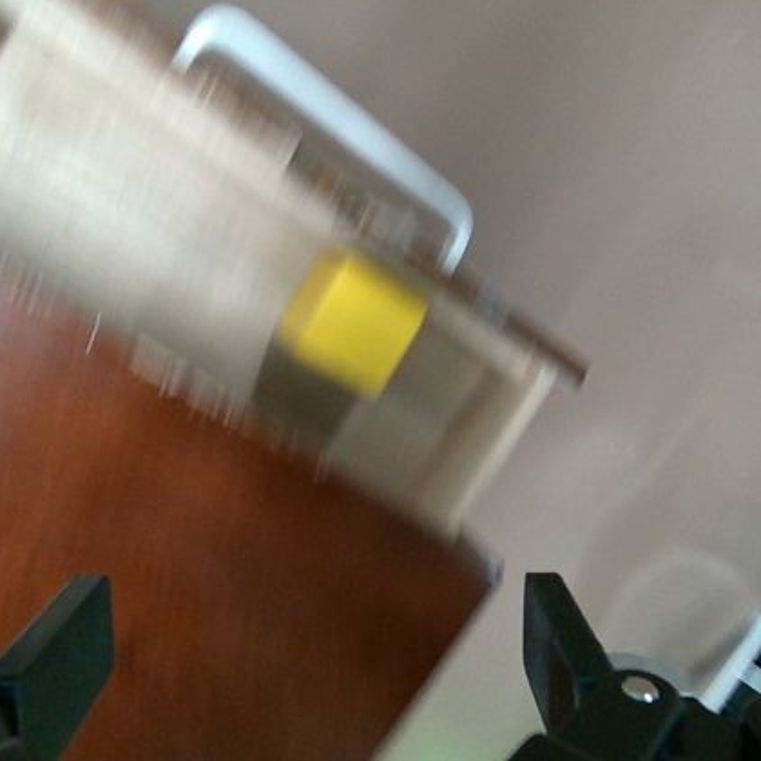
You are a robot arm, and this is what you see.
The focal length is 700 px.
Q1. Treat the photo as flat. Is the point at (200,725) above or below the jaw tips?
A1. Below.

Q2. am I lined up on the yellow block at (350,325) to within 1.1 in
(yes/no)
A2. No.

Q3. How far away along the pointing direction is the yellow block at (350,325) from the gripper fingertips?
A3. Approximately 8.2 in.

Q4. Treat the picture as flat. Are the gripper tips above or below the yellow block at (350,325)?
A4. Below.

